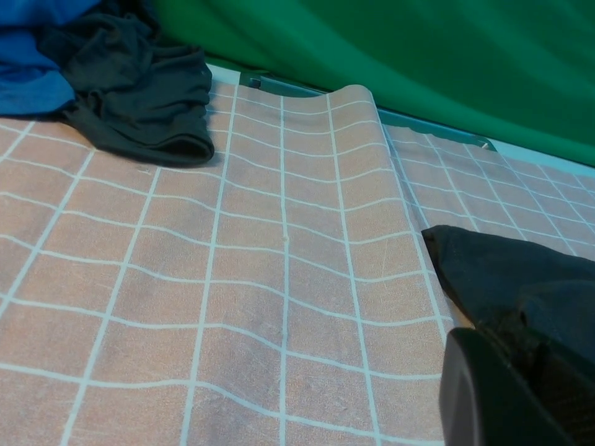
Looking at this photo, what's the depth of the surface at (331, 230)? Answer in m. about 0.423 m
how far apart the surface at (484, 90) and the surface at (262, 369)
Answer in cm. about 52.1 cm
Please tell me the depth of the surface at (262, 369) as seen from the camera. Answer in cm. about 28.9 cm
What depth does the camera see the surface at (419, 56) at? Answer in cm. about 66.0 cm
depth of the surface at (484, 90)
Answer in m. about 0.690 m
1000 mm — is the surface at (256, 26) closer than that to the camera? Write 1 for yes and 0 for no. 1
